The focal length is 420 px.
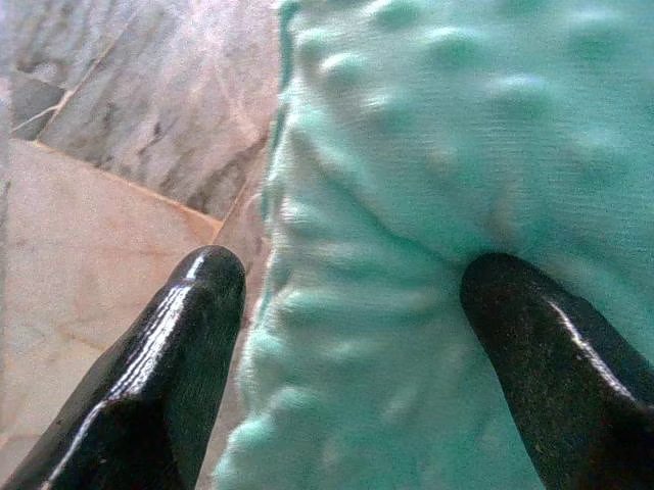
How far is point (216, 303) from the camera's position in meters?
0.083

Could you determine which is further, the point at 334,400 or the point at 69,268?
the point at 69,268

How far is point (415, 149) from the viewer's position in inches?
3.62

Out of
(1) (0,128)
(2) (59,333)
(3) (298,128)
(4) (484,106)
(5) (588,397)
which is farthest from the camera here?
(1) (0,128)

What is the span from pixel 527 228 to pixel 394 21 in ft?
0.182

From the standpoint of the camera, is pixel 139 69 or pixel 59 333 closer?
pixel 59 333

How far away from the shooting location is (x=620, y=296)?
0.086 meters

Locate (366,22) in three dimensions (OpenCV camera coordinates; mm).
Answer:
(9, -54, 98)

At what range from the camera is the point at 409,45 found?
9.3 cm

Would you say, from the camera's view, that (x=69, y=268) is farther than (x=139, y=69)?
No

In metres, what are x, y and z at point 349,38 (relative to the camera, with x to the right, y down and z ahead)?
(0.005, -0.051, 0.100)

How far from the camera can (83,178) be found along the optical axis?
60.7 centimetres

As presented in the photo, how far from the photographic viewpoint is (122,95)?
2.144ft

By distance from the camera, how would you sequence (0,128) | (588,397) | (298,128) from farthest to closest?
(0,128), (298,128), (588,397)

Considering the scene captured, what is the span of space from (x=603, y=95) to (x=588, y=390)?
0.196 feet

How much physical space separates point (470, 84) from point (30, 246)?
2.178 ft

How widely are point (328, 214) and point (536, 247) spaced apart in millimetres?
48

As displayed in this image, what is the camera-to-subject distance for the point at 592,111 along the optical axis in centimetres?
8.4

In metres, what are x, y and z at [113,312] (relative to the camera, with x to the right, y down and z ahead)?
(-0.285, 0.086, 0.547)

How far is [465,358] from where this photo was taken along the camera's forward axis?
0.331 feet

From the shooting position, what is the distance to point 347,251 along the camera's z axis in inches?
3.98

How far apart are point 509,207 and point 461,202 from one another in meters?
0.010

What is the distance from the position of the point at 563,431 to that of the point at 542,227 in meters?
0.041
